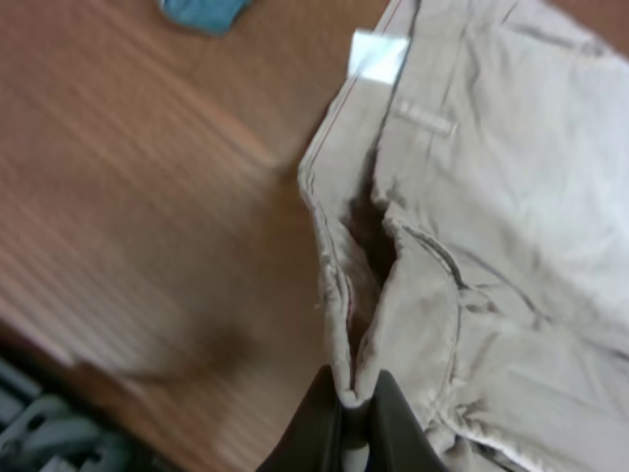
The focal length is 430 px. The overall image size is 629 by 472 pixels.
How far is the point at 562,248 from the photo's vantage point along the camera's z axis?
35.2cm

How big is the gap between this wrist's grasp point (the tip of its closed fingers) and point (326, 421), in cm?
2.8

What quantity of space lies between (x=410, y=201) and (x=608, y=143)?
0.20 m

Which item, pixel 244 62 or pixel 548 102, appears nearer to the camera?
pixel 244 62

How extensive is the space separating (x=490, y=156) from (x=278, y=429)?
0.27 metres

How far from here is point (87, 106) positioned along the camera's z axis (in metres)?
0.29

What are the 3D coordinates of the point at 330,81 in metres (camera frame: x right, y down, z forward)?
(0.013, -0.116, 0.321)

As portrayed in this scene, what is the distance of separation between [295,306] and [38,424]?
6.64 inches

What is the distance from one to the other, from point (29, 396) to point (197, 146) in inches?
7.21

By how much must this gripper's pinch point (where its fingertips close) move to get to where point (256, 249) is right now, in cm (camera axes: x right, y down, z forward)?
(-5.0, -2.4, 21.9)

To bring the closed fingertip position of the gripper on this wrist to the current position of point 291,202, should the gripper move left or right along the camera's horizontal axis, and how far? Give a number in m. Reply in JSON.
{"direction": "left", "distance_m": 0.025}

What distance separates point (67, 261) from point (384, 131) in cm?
23.8

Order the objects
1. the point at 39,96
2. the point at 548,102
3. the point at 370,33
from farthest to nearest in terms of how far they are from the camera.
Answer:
the point at 548,102 → the point at 370,33 → the point at 39,96

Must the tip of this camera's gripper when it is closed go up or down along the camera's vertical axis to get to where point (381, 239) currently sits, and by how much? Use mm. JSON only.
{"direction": "up", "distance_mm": 31}

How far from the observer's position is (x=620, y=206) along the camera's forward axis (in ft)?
1.20

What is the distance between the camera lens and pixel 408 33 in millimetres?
334

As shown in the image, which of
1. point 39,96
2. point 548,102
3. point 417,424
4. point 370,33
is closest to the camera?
point 417,424

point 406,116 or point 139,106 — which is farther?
point 406,116

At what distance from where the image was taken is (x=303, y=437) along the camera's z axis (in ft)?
0.21

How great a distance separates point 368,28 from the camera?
32.6cm

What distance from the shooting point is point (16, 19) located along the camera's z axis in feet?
0.92

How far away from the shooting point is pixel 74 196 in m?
0.29

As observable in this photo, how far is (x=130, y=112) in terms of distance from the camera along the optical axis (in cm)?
29.5

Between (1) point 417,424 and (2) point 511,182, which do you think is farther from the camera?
(2) point 511,182

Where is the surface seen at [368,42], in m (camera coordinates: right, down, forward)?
(0.043, -0.150, 0.326)

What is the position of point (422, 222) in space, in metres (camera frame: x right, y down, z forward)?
(0.086, -0.011, 0.330)

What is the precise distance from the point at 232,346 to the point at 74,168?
0.16m
